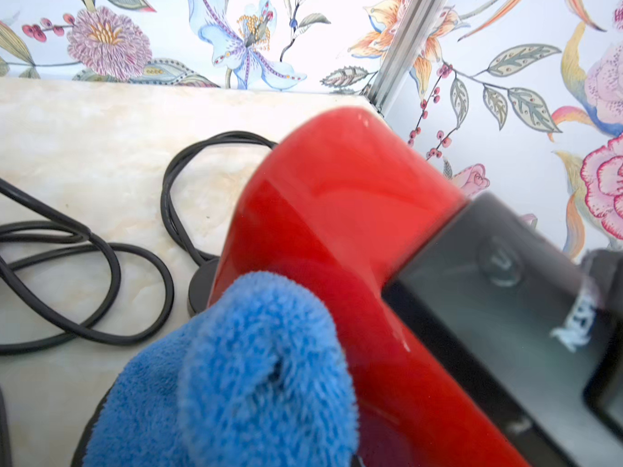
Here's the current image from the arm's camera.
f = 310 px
Q1. For the log: distance between the spot at 236,170 and the spot at 62,446?
A. 48.3 centimetres
B. 26.2 centimetres
C. 165.0 centimetres
D. 89.3 centimetres
A1. B

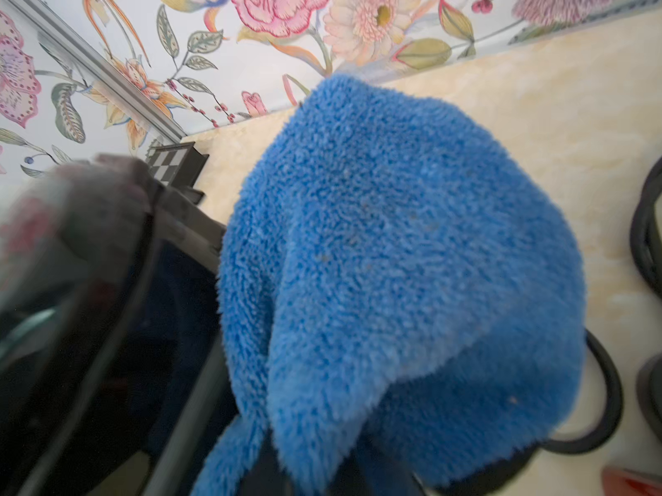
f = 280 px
Q2. For the log: distance between the spot at 92,106 and the spot at 8,132?
A. 21.8 centimetres
B. 14.8 centimetres
A2. B

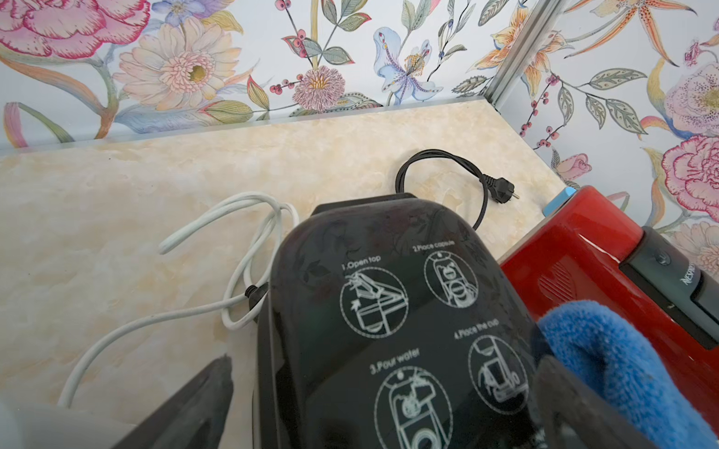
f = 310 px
Q3. For the log: distance between the spot at 627,103 and the plug @ 497,189?
A. 59.2 centimetres
B. 31.7 centimetres
A3. B

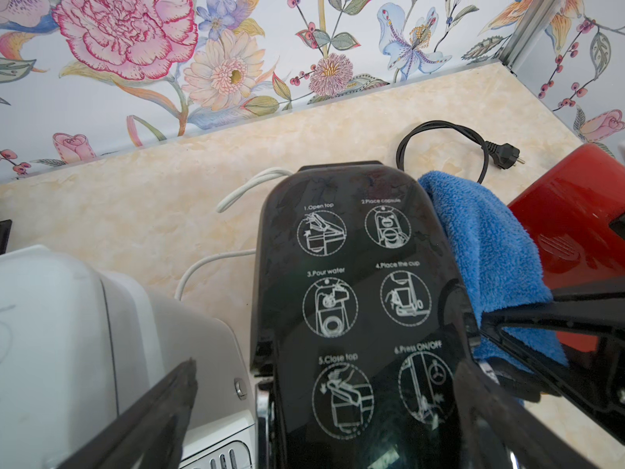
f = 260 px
Q4. For the log: distance between the white coffee machine @ 36,324 and the blue terry cloth @ 482,251?
A. 21.8 centimetres
B. 38.8 centimetres
A4. A

